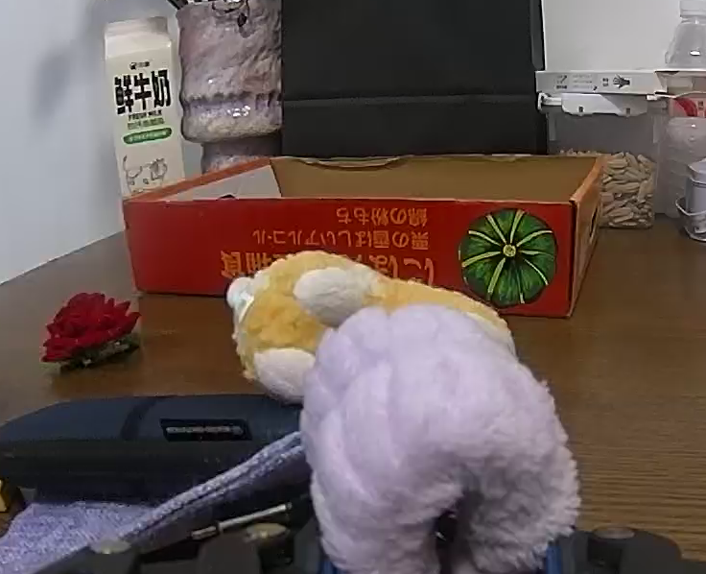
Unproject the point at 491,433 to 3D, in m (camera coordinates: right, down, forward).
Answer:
(0.018, 0.020, 0.093)

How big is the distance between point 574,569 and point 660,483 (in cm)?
17.0

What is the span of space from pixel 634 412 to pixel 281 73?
0.530 m

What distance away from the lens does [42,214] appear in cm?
100.6

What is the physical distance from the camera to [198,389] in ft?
1.184

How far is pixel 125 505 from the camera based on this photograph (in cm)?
23.7

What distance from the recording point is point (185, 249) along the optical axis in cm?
50.4

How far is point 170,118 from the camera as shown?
0.724 m

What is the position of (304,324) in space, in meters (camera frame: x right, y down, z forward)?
(-0.015, 0.012, 0.227)

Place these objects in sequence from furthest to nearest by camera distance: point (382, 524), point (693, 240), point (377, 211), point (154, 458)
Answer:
point (693, 240) > point (377, 211) > point (154, 458) > point (382, 524)

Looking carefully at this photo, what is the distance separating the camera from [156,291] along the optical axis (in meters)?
0.529

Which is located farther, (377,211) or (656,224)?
(656,224)

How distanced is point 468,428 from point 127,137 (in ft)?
2.280

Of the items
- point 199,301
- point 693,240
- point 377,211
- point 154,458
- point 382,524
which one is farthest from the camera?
point 693,240

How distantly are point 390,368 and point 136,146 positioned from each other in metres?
0.680

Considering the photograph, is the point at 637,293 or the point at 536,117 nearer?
the point at 637,293

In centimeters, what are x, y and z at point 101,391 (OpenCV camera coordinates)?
(-13.7, 5.4, 36.6)

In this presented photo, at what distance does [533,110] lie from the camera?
61.4 centimetres

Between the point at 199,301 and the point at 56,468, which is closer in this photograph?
the point at 56,468

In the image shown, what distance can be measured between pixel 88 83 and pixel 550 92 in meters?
0.627

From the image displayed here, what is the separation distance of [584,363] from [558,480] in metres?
0.264

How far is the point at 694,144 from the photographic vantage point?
627mm

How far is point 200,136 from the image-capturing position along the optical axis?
73.0 cm
